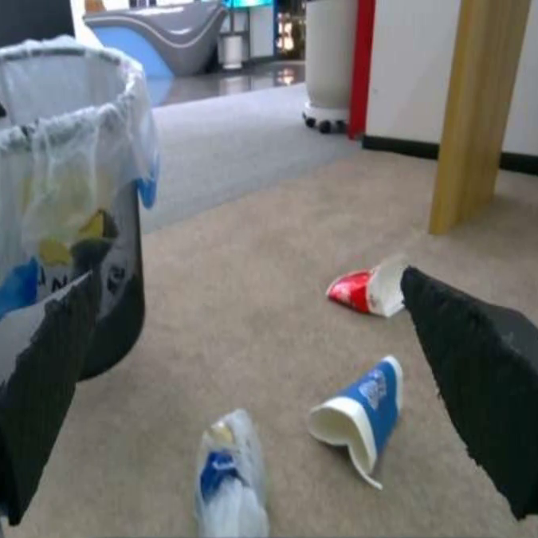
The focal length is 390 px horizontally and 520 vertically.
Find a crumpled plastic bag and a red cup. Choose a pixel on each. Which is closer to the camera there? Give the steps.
Crumpled plastic bag: pixel (233, 477), depth ≈ 36.8 cm
Red cup: pixel (364, 288), depth ≈ 66.9 cm
Depths: 36.8 < 66.9
Answer: crumpled plastic bag
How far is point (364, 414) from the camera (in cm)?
42.4
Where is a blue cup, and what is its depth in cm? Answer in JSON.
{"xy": [361, 406], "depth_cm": 42.6}
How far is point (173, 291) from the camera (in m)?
0.79
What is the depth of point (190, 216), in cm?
113.8
